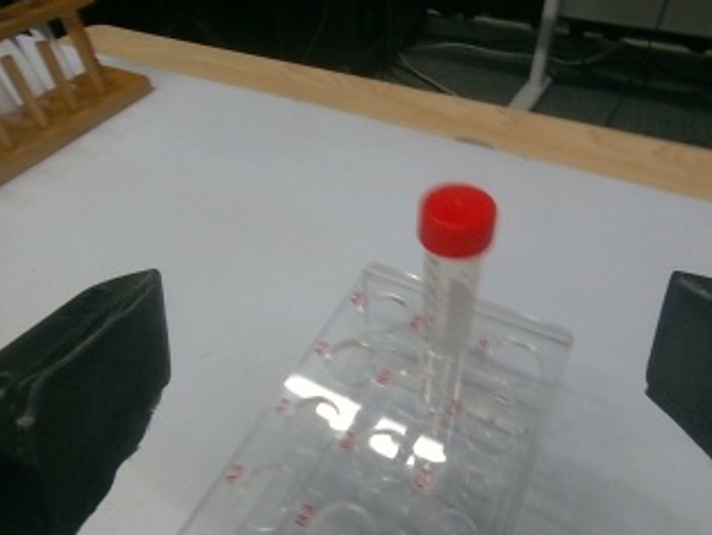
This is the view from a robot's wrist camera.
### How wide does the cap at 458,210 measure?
1.9 cm

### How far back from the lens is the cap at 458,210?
13.1 cm

